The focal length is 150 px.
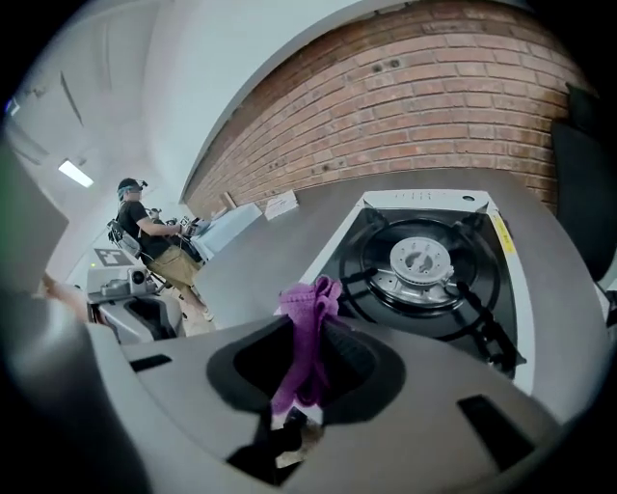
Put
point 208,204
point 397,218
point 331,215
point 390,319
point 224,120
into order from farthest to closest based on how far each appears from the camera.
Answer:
point 208,204 > point 224,120 > point 331,215 > point 397,218 > point 390,319

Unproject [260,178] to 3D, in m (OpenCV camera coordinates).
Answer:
(-0.367, -0.522, 1.083)

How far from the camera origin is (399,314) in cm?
11.1

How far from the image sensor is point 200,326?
1.385m

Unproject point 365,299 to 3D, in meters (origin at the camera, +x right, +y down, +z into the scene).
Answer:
(0.060, 0.056, 0.136)

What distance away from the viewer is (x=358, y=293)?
0.472 feet

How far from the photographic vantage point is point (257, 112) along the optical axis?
68.6cm

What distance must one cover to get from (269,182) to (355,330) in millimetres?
1161

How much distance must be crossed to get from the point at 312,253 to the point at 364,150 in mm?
566

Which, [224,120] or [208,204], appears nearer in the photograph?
[224,120]

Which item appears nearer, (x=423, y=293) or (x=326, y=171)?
(x=423, y=293)

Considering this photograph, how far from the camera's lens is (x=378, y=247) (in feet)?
0.579

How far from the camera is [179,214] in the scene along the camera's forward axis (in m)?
2.958

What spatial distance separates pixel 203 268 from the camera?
23.60 inches

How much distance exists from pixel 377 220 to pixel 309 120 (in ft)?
2.326

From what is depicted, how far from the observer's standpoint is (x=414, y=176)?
470 mm

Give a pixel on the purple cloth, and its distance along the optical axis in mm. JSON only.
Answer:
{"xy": [308, 318], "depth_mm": 94}

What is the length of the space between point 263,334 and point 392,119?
754 mm
